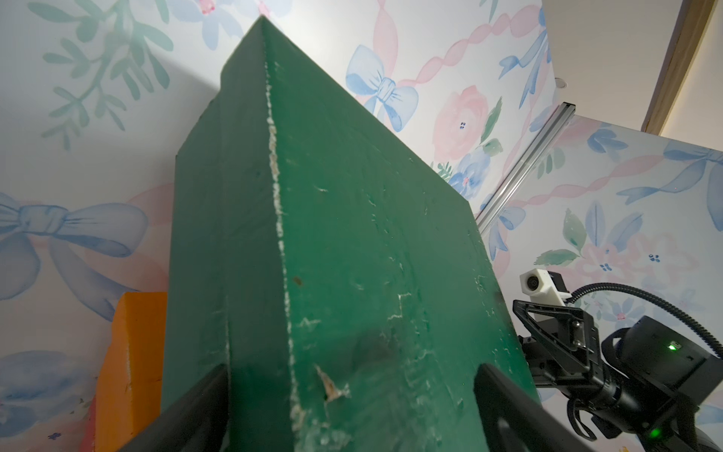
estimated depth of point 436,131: 462 millimeters
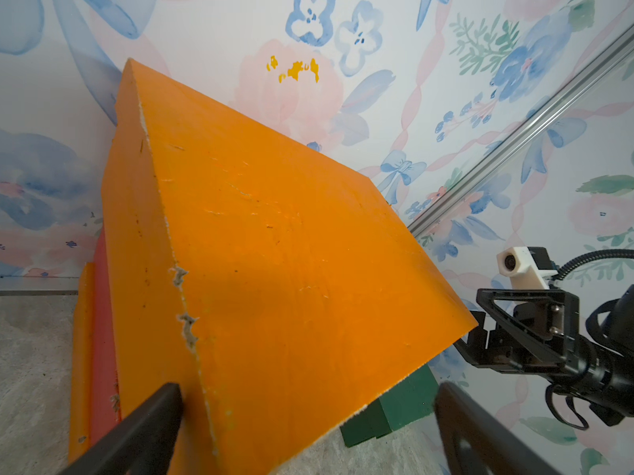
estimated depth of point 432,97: 458 millimeters
